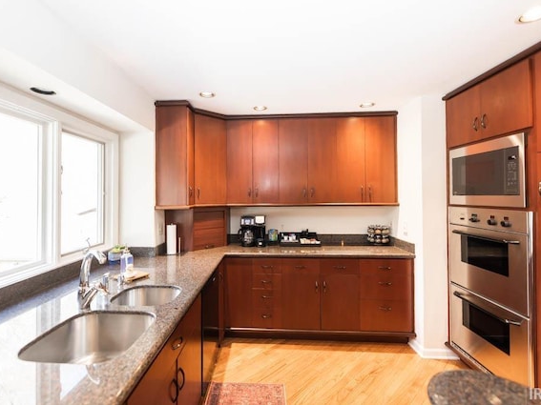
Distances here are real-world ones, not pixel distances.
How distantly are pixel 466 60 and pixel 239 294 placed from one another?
106 inches

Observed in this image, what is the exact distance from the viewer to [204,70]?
2054mm

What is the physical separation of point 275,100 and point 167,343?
2232 millimetres

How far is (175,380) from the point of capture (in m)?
1.34

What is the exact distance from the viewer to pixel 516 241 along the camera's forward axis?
182 centimetres

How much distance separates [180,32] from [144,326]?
1.61 metres

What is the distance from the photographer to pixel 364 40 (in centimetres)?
169

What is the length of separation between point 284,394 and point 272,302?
2.81 ft

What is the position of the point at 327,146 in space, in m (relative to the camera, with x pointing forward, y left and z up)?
(3.10, -0.64, 0.63)

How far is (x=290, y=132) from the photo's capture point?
3127 mm

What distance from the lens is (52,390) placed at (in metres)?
0.83

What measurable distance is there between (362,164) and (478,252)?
53.2 inches

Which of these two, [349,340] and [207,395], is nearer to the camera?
[207,395]

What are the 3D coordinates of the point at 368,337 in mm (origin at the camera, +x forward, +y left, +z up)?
(2795, -988, -1362)

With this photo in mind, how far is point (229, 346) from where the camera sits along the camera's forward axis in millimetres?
2747

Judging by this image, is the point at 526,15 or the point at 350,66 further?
the point at 350,66

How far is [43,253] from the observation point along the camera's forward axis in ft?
6.13

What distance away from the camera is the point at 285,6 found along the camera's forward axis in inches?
54.6

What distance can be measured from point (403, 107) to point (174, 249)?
278cm

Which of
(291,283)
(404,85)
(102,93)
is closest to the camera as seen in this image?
(102,93)

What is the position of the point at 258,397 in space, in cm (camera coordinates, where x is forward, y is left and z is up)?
(203, 9, -143)

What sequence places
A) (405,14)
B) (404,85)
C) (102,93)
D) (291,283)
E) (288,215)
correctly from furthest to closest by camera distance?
(288,215) > (291,283) > (404,85) > (102,93) > (405,14)
